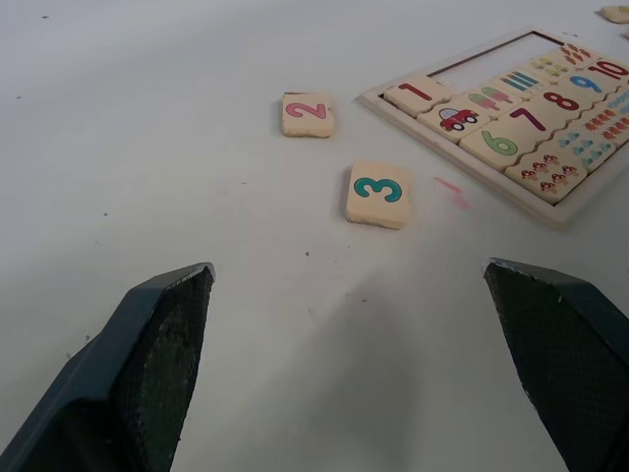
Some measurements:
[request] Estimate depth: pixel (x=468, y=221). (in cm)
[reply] Pixel (x=468, y=221) sits about 17.4 centimeters away.
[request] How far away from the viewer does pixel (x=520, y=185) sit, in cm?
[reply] Close to 19.2 centimeters.
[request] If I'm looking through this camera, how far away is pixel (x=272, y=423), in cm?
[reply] Pixel (x=272, y=423) sits about 11.4 centimeters away.
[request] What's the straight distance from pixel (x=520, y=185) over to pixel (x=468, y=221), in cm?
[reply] ~4.1 centimeters
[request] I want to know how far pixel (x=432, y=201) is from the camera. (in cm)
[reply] Roughly 18.0 centimeters.
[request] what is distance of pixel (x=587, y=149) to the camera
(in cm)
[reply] Pixel (x=587, y=149) sits about 21.1 centimeters away.
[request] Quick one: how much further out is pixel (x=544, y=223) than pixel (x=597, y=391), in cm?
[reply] Close to 11.3 centimeters.
